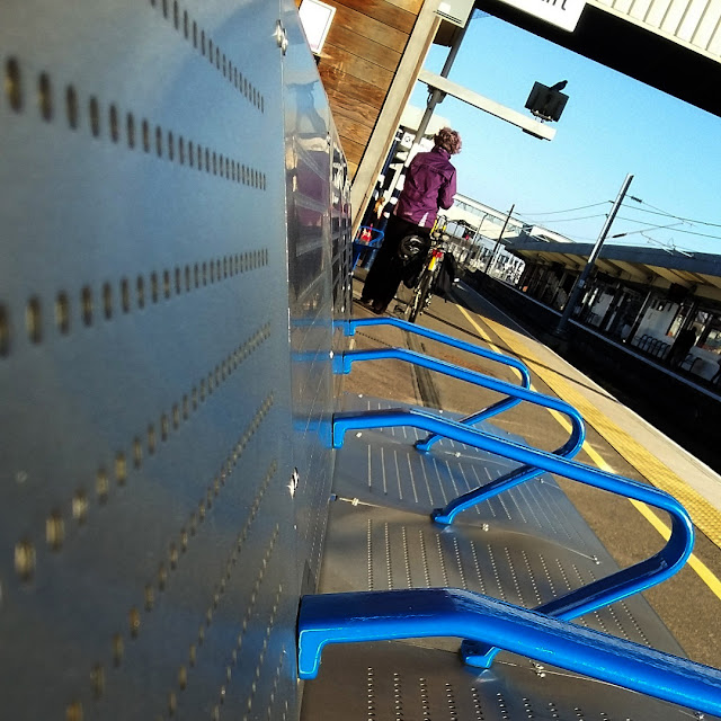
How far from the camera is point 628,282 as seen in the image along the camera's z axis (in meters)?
33.2

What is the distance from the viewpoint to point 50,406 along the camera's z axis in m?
0.44

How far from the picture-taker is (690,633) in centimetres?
390

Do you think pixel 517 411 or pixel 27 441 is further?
pixel 517 411

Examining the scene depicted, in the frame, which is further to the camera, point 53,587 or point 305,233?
point 305,233

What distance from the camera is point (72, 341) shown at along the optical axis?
47 cm

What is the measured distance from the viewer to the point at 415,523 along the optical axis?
300cm

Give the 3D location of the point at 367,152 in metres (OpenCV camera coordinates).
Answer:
(0.08, -2.28, 8.23)

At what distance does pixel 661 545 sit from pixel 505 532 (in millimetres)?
2344

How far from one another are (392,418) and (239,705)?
1373mm

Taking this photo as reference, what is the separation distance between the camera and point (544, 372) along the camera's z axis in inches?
431

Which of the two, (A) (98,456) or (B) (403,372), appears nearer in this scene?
(A) (98,456)

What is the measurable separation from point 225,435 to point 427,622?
60 cm

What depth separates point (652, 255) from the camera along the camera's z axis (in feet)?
83.1

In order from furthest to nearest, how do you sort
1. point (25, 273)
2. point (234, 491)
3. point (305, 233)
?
point (305, 233) → point (234, 491) → point (25, 273)

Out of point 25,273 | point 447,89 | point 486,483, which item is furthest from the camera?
point 447,89

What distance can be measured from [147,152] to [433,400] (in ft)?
19.8

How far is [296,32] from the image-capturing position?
1.69 m

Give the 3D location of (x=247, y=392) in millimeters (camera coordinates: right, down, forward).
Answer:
(-155, 44, 1028)

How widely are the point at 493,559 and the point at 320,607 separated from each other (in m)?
1.71

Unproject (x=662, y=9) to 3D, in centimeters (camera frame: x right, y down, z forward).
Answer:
(425, -493, 1052)

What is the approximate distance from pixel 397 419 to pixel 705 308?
80.0ft

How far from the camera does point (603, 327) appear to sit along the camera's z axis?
1427 inches
